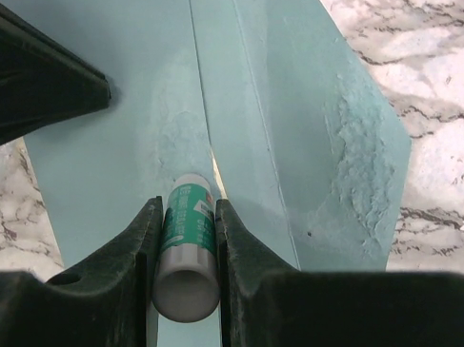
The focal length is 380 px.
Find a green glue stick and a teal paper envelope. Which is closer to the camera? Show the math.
Green glue stick: at (185, 287), depth ~ 10.2 cm
Teal paper envelope: at (223, 56), depth ~ 16.7 cm
Depths: 10.2 < 16.7
Answer: green glue stick
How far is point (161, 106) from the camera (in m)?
0.171
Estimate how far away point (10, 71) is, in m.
0.129
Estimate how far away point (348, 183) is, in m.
0.175
